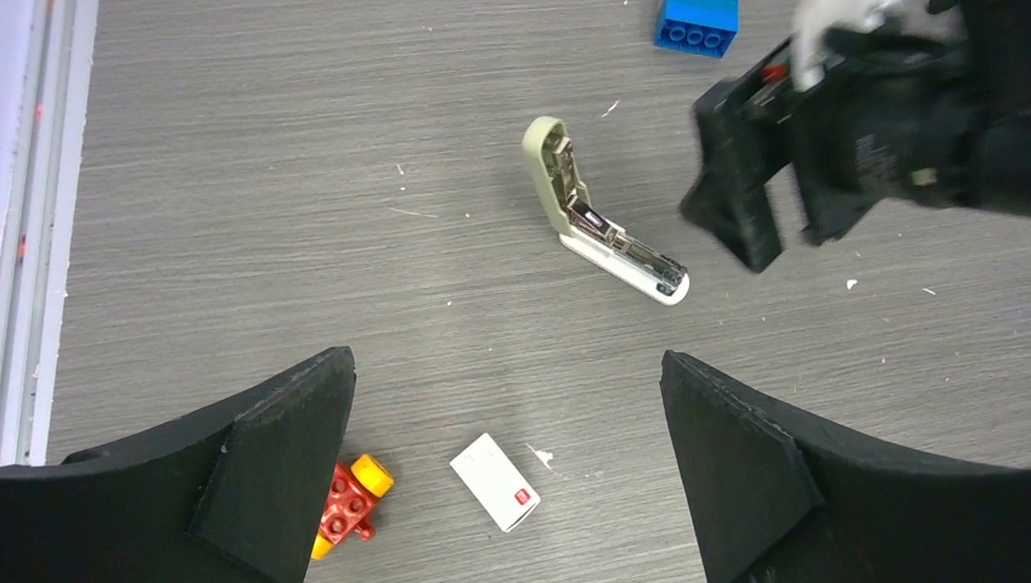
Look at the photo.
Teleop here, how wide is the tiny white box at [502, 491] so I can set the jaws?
around 3.0 centimetres
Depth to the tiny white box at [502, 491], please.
around 33.3 centimetres
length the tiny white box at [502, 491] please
around 5.7 centimetres
